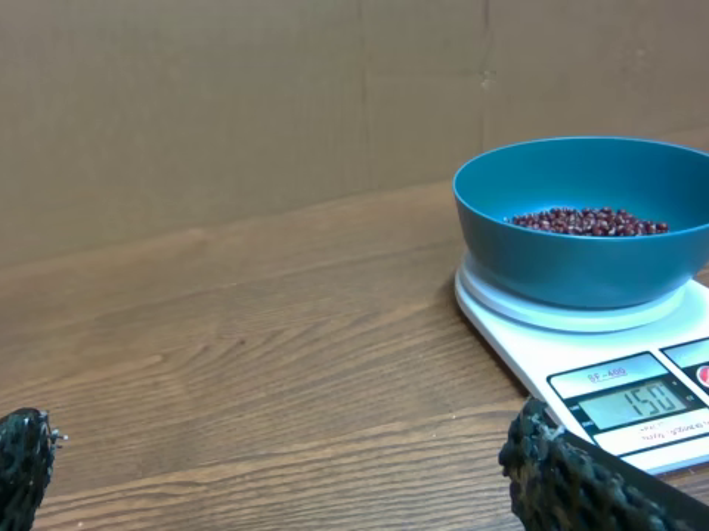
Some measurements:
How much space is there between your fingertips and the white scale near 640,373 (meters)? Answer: 0.275 m
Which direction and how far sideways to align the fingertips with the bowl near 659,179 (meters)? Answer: 0.271 m to the right
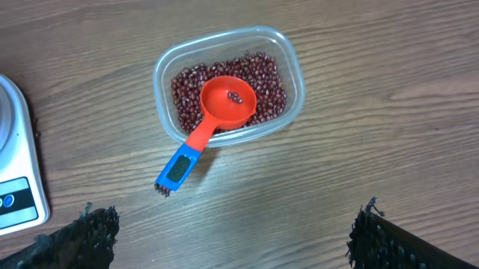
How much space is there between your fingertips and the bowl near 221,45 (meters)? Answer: 0.228 m
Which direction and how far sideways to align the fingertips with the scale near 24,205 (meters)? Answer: 0.262 m to the left
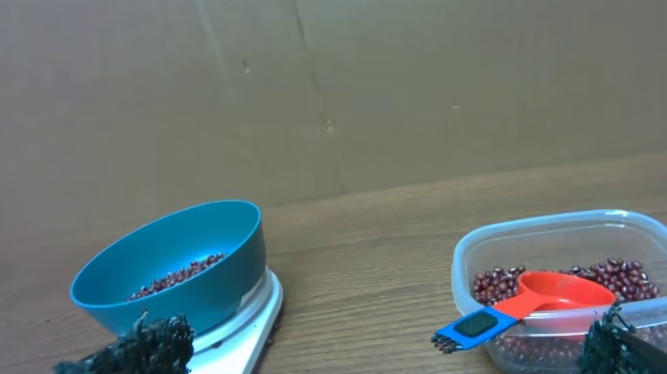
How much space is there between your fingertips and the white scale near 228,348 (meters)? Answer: 0.306 m
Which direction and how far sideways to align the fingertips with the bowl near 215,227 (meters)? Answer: 0.197 m to the left
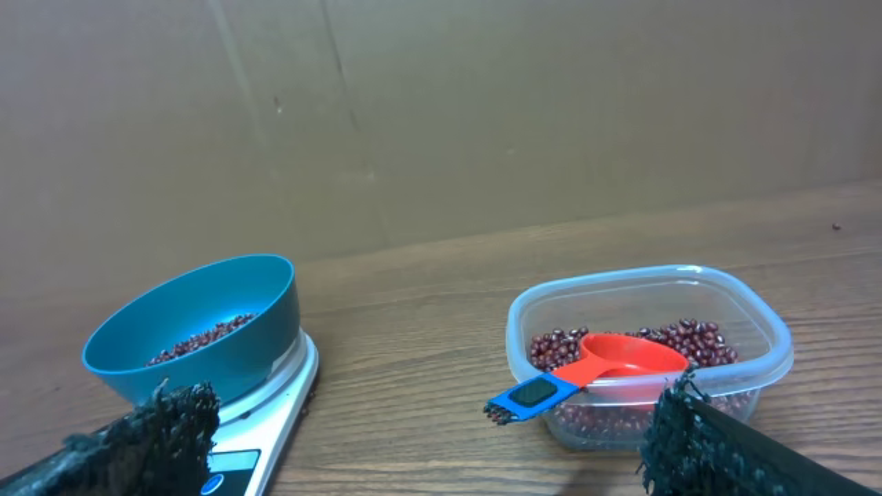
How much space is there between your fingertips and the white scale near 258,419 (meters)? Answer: 0.306 m
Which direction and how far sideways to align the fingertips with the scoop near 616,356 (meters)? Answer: 0.113 m to the right
